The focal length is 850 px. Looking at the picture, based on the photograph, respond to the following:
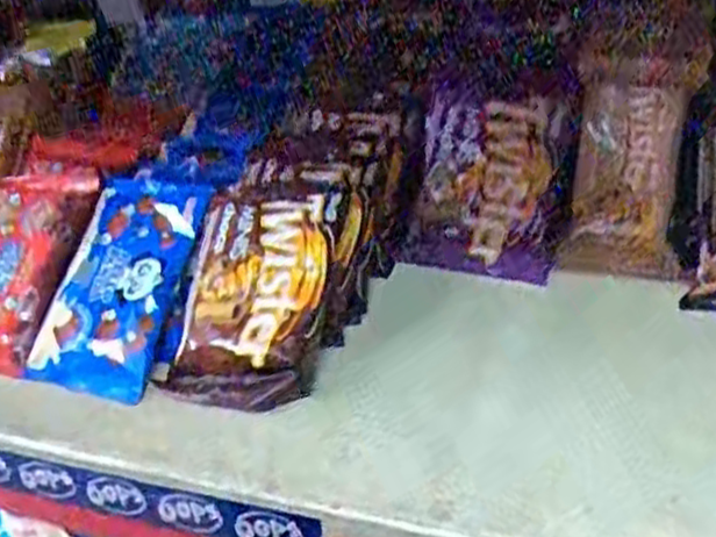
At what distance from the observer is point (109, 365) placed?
0.524 m

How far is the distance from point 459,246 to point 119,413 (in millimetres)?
242

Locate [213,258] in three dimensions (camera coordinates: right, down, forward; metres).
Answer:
(-0.090, -0.006, 0.529)

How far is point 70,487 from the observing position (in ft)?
1.565

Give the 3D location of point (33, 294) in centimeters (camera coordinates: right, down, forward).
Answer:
(-21.5, 1.7, 56.1)

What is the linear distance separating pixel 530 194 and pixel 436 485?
212 mm

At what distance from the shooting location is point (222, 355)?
500 mm

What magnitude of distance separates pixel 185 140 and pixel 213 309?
147 millimetres

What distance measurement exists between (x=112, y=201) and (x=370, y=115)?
0.183 m

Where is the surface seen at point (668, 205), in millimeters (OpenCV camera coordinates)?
(198, -40, 550)

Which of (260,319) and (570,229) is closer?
(260,319)

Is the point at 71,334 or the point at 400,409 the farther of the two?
the point at 71,334

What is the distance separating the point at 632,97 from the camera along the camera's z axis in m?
0.552

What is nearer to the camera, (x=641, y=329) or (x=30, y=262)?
(x=641, y=329)

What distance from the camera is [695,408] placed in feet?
1.541

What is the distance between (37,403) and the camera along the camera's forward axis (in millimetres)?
507

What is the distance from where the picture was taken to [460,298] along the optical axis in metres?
0.556

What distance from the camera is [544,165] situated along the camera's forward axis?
554mm

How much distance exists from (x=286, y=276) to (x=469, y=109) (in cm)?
16.9

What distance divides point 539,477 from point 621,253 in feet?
0.586

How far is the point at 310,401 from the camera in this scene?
1.604 ft
